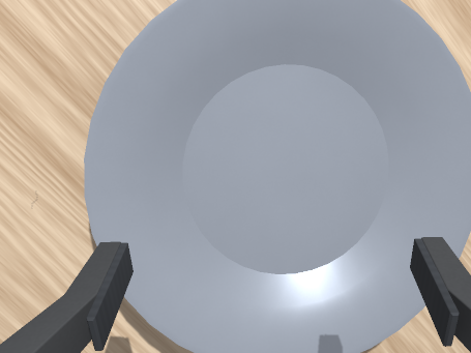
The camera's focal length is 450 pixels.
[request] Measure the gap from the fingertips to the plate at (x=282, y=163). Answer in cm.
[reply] ~7.5cm
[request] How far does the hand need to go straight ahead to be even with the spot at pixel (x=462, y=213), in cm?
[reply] ~6.6cm
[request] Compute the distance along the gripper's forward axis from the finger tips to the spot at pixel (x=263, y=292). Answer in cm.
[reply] ~5.0cm
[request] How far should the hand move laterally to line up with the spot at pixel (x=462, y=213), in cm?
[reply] 8.4cm to the right
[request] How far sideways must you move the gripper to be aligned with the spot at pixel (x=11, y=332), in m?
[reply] 0.106m to the left
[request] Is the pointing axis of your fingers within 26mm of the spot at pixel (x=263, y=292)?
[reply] no
